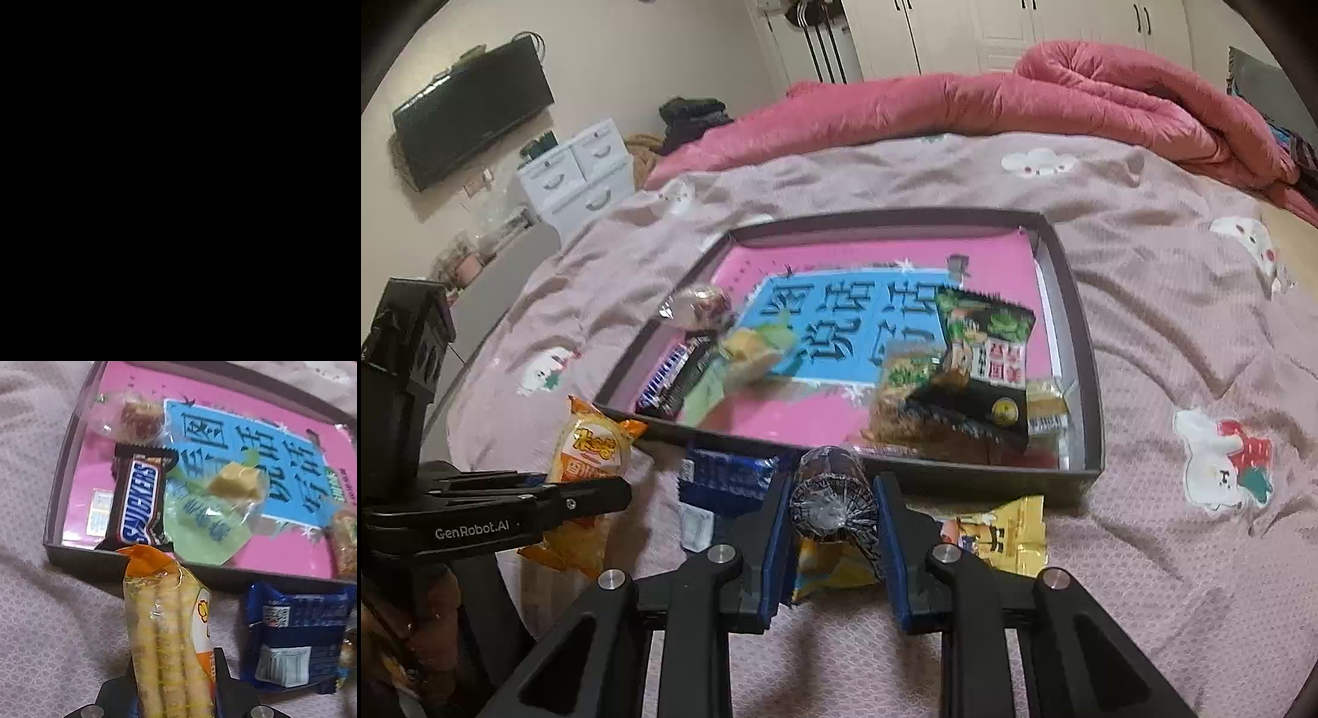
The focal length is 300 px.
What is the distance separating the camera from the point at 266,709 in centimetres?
7.4

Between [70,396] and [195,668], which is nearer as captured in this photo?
[195,668]

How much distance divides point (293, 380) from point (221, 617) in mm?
328

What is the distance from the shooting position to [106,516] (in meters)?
0.17

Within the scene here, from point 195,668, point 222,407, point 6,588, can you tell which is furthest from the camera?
point 222,407

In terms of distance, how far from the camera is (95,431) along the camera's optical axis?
18.2 centimetres

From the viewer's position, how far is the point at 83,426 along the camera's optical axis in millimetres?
191

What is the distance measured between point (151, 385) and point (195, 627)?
0.24 meters

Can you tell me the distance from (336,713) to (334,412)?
0.32 meters

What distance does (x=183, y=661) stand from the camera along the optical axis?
0.08 metres

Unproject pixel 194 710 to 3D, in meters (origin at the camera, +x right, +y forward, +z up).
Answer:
(0.005, 0.077, -0.049)

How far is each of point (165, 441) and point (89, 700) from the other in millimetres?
165

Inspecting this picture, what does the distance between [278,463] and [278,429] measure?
5.6 centimetres

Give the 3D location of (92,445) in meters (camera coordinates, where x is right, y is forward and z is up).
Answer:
(-0.059, 0.196, 0.066)

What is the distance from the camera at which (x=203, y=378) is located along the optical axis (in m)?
0.28

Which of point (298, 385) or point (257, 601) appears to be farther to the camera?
point (298, 385)

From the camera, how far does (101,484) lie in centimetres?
18.3

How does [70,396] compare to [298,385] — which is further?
[298,385]

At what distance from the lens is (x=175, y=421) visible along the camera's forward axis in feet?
0.77

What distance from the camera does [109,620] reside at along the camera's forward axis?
0.458 feet

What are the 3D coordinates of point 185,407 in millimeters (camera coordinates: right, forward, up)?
(6, 251, 119)

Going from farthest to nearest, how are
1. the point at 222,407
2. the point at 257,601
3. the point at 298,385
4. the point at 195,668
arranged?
1. the point at 298,385
2. the point at 222,407
3. the point at 257,601
4. the point at 195,668

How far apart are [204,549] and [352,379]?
0.49 meters
